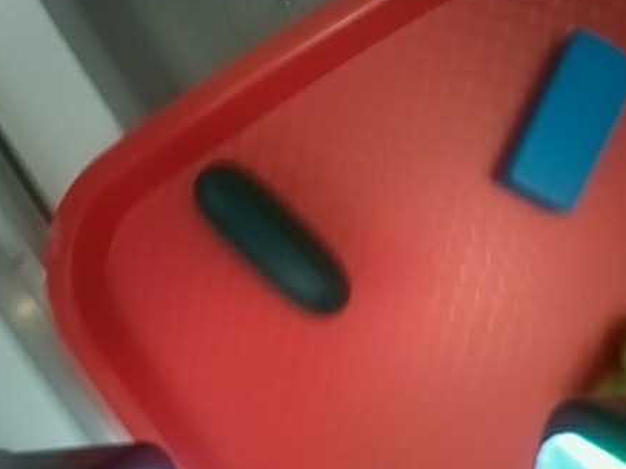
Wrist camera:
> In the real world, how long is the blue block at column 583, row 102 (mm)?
64 millimeters
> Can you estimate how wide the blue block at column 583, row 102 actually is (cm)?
2.9 centimeters
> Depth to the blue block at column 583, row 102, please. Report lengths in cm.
17.0 centimeters
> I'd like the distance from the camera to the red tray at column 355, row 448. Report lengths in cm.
20.0 centimeters
